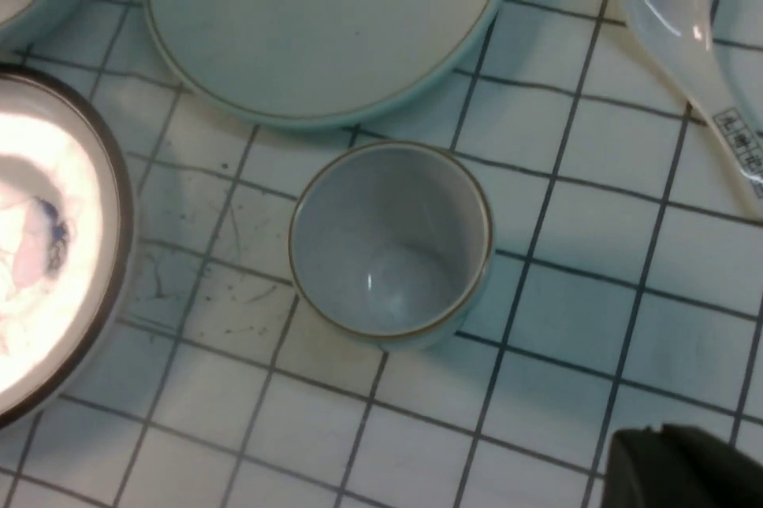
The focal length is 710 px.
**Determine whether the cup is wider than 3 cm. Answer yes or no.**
yes

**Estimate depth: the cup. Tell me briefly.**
About 30.9 cm from the camera.

